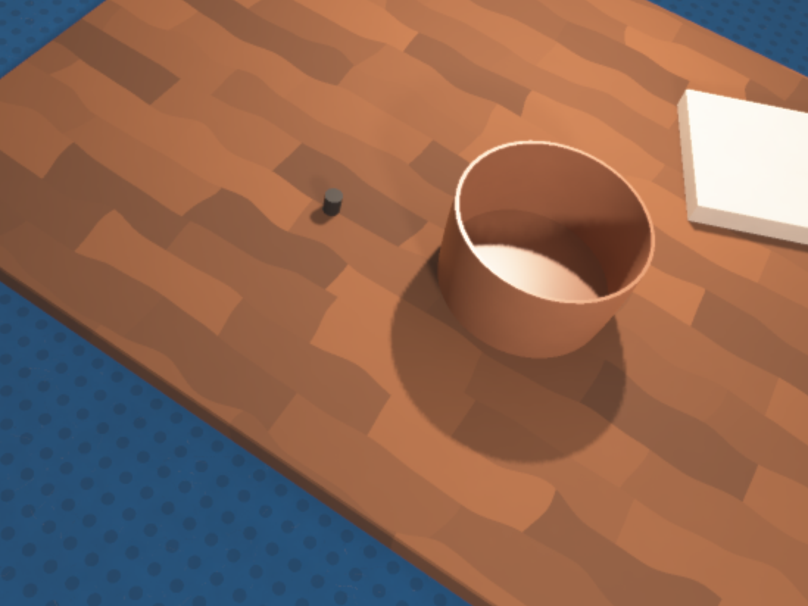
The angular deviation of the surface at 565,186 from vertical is 3 degrees.
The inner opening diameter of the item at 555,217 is 193 millimetres.
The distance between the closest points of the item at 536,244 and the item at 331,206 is 116 millimetres.
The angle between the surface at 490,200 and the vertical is 5 degrees.
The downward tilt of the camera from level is 56 degrees.
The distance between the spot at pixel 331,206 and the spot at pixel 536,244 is 229 millimetres.
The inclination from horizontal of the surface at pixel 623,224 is 88 degrees.
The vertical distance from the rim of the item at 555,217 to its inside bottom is 107 millimetres.
